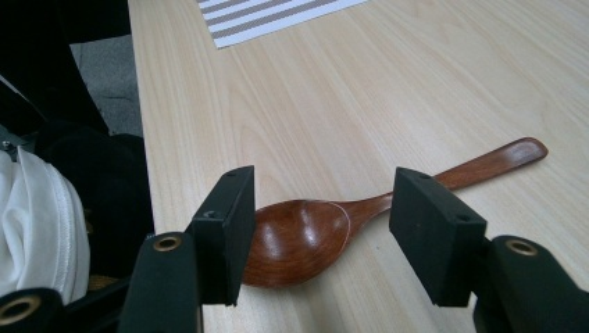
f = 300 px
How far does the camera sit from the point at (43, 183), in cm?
About 21.7 centimeters from the camera.
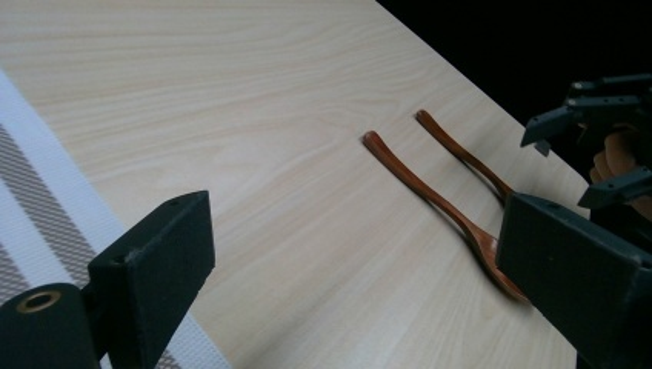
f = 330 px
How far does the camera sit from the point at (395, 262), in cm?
About 20.9 centimeters from the camera.
